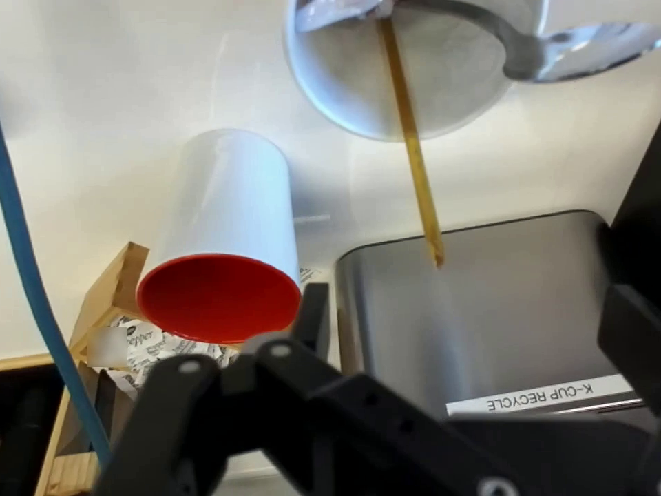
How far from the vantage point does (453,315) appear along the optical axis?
37.2cm

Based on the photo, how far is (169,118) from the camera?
0.327 m

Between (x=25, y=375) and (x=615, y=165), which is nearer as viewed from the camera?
(x=615, y=165)

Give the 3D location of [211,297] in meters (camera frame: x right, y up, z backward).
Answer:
(-0.077, -0.032, -0.338)

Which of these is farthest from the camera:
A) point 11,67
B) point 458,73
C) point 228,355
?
point 228,355

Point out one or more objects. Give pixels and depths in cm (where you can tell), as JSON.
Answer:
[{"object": "thin yellow-brown chopstick", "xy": [415, 154]}, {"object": "metal spoon", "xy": [589, 52], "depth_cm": 14.0}]

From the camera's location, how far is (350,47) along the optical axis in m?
0.202

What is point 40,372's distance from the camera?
545 mm

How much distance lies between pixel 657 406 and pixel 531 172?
27.8 cm

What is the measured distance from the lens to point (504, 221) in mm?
416

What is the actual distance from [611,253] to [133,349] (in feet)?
1.254

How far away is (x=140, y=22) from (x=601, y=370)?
34.8 cm

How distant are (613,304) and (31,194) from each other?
0.374 metres

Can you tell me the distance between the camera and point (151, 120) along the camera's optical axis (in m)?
0.328

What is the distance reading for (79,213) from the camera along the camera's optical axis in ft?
1.272

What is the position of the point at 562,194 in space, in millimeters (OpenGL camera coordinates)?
(186, 43, -394)

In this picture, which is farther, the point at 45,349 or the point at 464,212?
the point at 45,349

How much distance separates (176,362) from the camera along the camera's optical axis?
0.109m
